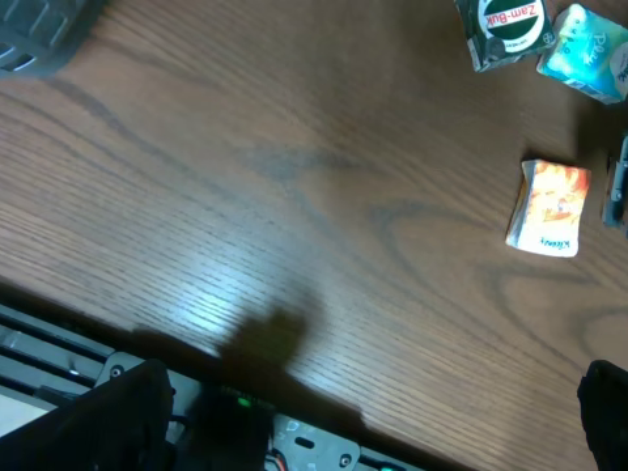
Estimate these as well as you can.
1. How far is the teal packet located at [594, 58] from me, looking through this camera? Tell me briefly.
Around 33.7 centimetres.
2. left or right for the teal packet located at [594, 58]
Tell me briefly.
Right, that's it.
3. In the wrist camera, up or down from the end effector centerline, how far is the teal packet located at [594, 58]? Tell me briefly.
Should be 5.2 centimetres up.
